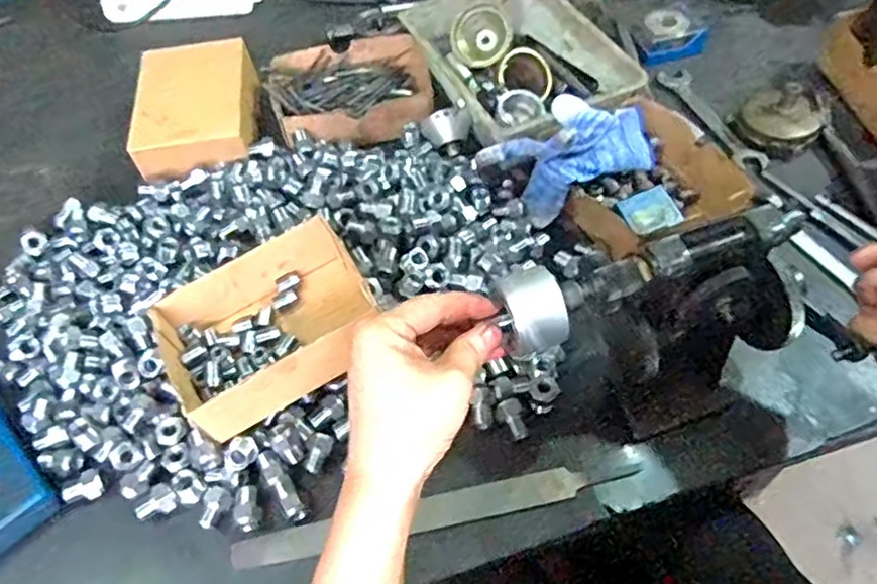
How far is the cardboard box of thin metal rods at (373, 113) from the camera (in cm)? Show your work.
Endpoints: (272, 109), (431, 79)
Actual size ≈ 17.7 cm
Apparent size = √((431 − 272)² + (109 − 79)²) = 162 px
Focal length ≈ 640 px
Depth = focal length × actual size / apparent size = 640 × 17.7 / 162 = 69.9 cm
